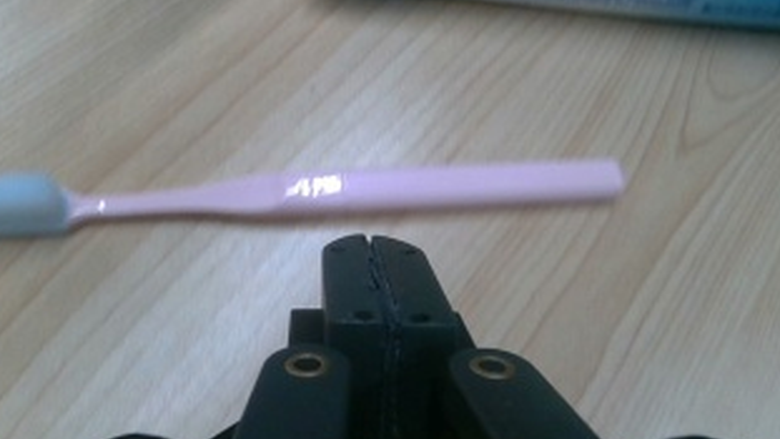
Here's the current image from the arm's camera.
Query: Could you tell me whether the toothbrush handle seen at (545, 181) would fit into a gap 3 cm wide?
[A] No
[B] Yes
Result: B
Query: What's the length of the vector from the toothbrush handle seen at (545, 181) to the slim pink plastic toothbrush seen at (11, 204)?
[A] 7.8 cm
[B] 14.8 cm
Result: B
Query: How long would the toothbrush handle seen at (545, 181) be if I held it up to a ruler?
[A] 10.3 cm
[B] 17.8 cm
Result: A
